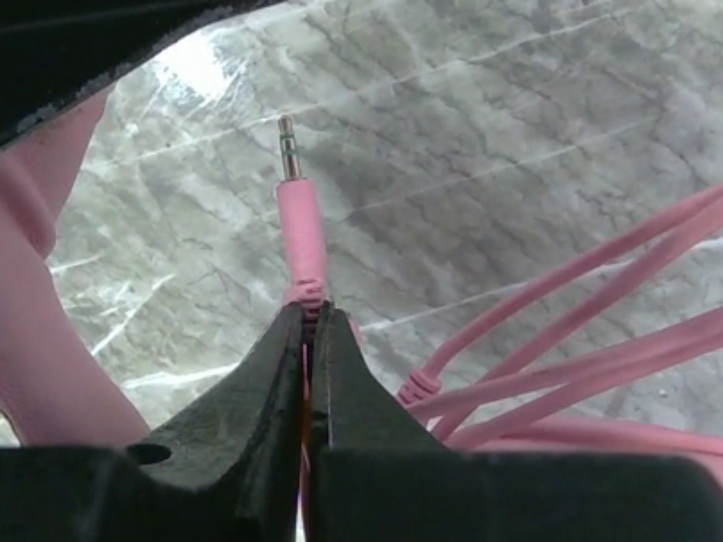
Operator: Find the real distance, not the image one, between the spot at pixel (408, 228) and the spot at pixel (709, 94).
Robot: approx. 0.10 meters
Operator: How far does the spot at pixel (393, 230) lie from the point of view of this shot?
Robot: approx. 0.23 meters
Operator: How far does the camera sit from the spot at pixel (709, 94)?
Robot: approx. 0.20 meters
Operator: What's the spatial distance between the spot at pixel (499, 20) and the spot at pixel (675, 300)?
Robot: approx. 0.10 meters
Operator: how far is the spot at pixel (393, 230) from the spot at pixel (454, 131) in real life
Robot: approx. 0.04 meters
